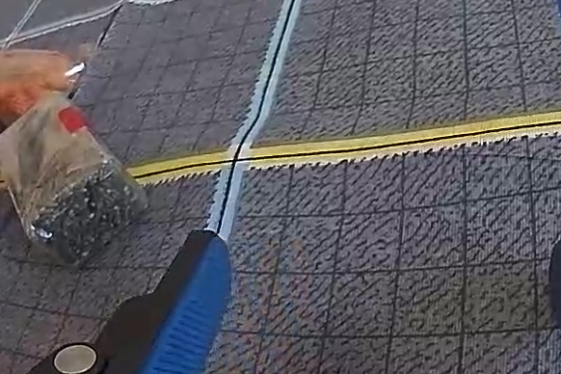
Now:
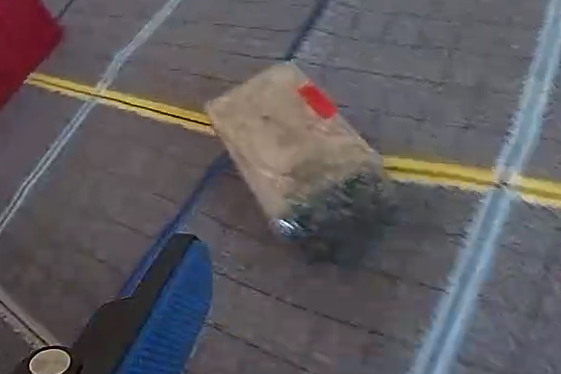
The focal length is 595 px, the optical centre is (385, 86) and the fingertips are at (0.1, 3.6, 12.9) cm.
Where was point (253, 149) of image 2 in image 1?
[20, 176]
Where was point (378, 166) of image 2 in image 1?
[120, 171]
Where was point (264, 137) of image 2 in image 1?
[27, 160]
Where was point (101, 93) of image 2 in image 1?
out of view
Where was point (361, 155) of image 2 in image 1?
[100, 159]
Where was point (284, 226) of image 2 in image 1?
[42, 236]
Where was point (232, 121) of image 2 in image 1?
[7, 156]
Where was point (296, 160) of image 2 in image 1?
[45, 172]
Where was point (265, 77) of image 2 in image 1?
[34, 109]
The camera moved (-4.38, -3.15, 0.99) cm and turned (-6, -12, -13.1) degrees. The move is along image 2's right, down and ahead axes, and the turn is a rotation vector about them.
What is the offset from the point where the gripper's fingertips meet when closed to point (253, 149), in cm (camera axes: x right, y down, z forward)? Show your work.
Same point in image 1: (20, 176)
Lens distortion: noticeable, but triangulation still works here
Corrected for the turn = (20, 176) rotated by (6, 12, 13.1) degrees = (171, 45)
Parallax in y = 45 - 149 = -104 px
Pixels from centre = 45 - 86 = -41 px
Depth = (focal length * move down - pixels from centre * move ahead) / parallax = (595 * (-3.15) - (-41) * 0.99) / (-104) = (-1874.25 - (-40.59)) / (-104) = -1833.66 / (-104) = 17.6 cm
Right of the camera = (x - centre x) * depth / focal length = (253 - 385) * 17.6 / 595 = -3.9 cm
Down from the camera = (y - centre y) * depth / focal length = (149 - 86) * 17.6 / 595 = 1.9 cm
From the fingertips = (right, down, depth) - fingertips = (-3.9, 1.9, 17.6) - (0.1, 3.6, 12.9) = (-4.0, -1.7, 4.7) cm
Between the fingers? no
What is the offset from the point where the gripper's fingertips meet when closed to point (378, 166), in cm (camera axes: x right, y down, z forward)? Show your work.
Same point in image 1: (120, 171)
Lens distortion: too large to triangulate
Depth by eye: about 16.8 cm
Right of the camera = (x - centre x) * depth / focal length = (378 - 385) * 16.8 / 595 = -0.2 cm
Down from the camera = (y - centre y) * depth / focal length = (166 - 86) * 16.8 / 595 = 2.3 cm
From the fingertips = (right, down, depth) - fingertips = (-0.2, 2.3, 16.8) - (0.1, 3.6, 12.9) = (-0.3, -1.3, 3.9) cm
Between the fingers? no
